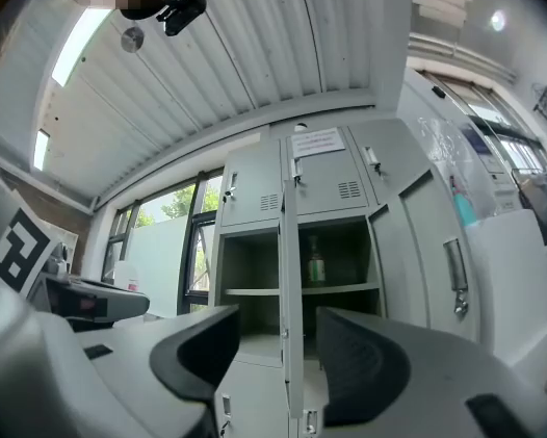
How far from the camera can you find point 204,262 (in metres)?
1.663

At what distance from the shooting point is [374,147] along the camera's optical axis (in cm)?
54.2

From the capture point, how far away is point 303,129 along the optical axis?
740 millimetres

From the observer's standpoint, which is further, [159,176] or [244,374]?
[159,176]

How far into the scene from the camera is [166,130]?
166.2cm

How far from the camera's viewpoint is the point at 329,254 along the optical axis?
2.657 feet

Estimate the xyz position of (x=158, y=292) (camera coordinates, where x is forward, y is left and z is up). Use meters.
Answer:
(1.544, 1.411, -0.877)

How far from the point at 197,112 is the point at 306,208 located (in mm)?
1832

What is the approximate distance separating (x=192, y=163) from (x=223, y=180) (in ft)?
4.910

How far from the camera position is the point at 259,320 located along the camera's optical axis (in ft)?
2.517

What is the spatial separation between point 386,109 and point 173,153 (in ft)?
8.192

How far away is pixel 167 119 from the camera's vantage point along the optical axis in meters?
1.520

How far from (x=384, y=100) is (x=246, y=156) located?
1.494 metres

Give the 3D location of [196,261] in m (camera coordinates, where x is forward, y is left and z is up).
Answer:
(1.654, 0.893, -0.480)

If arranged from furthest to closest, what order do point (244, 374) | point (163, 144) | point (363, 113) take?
point (163, 144) > point (363, 113) > point (244, 374)

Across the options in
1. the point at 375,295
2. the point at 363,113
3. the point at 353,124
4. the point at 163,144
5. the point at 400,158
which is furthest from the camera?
the point at 163,144

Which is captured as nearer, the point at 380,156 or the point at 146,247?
the point at 380,156

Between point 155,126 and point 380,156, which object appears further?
point 155,126

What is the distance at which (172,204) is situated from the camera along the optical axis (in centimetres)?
209.8

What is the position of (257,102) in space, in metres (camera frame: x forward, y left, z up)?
(1.480, 0.177, 1.252)

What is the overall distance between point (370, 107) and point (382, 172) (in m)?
1.345

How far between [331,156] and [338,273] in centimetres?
57.3

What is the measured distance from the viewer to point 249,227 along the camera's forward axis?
0.575 metres
